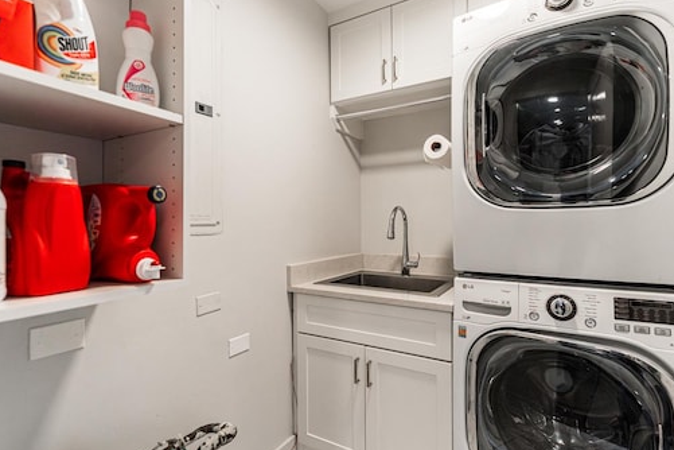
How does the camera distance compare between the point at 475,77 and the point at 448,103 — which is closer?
the point at 475,77

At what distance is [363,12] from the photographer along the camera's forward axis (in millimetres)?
2024

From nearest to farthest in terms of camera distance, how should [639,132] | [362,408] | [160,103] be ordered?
[160,103] < [639,132] < [362,408]

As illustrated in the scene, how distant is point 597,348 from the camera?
1.09 m

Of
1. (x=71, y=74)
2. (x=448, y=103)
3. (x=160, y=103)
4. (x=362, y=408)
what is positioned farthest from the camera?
(x=448, y=103)

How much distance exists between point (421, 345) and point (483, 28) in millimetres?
1314

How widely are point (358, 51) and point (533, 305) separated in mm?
1692

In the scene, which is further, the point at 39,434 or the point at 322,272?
the point at 322,272

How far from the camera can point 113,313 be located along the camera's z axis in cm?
108

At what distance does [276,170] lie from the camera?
1.74m

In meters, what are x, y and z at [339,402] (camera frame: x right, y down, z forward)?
(0.01, 0.88, 1.70)

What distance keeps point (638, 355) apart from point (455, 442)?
0.71 meters

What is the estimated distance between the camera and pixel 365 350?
1.62m

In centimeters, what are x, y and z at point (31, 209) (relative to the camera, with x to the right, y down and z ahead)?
(-60, -3, 67)

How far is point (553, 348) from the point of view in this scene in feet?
3.84

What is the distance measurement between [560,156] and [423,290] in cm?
111

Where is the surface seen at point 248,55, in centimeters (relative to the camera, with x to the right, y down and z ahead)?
(-42, -80, 157)

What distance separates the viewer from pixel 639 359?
104 centimetres

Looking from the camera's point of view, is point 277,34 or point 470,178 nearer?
point 470,178

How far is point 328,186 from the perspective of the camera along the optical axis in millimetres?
2135

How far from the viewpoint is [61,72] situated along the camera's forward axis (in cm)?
69

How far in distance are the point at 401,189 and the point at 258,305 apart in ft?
4.05

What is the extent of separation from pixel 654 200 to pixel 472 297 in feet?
2.08
